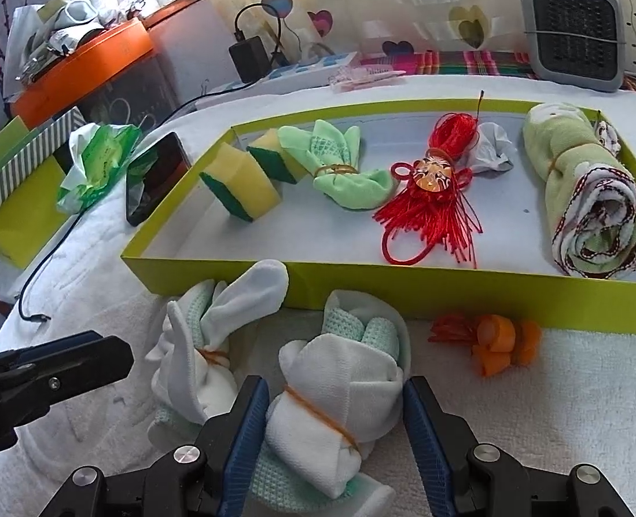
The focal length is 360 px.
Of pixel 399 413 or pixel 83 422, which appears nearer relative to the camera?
pixel 399 413

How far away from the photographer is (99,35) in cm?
39.7

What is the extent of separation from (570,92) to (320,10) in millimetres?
382

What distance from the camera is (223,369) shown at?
134mm

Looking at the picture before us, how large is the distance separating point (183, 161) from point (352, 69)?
23.6 centimetres

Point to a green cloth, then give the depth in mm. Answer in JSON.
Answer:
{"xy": [335, 158], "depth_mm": 208}

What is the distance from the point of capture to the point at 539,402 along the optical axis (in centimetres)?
10.1

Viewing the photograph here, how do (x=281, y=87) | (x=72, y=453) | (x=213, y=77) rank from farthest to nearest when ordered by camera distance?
(x=213, y=77)
(x=281, y=87)
(x=72, y=453)

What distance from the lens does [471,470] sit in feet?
0.21

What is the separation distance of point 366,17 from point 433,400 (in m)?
0.52

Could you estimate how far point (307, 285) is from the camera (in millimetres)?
144

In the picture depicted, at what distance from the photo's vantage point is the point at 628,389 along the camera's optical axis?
88 mm

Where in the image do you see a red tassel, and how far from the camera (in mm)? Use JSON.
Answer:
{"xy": [427, 197], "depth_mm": 173}

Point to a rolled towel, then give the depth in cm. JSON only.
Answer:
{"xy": [595, 197], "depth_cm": 9.9}

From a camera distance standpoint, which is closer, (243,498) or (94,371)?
(243,498)

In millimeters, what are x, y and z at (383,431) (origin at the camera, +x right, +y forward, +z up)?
(21, 102, -55)

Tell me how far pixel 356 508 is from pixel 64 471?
0.17 m

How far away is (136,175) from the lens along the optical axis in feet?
1.16

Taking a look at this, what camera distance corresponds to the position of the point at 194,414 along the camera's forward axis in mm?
104

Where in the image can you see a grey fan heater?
(572, 29)

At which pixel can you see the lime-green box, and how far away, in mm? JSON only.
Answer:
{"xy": [451, 293], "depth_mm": 120}

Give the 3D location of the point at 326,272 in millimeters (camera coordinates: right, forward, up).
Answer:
(3, 133, -5)
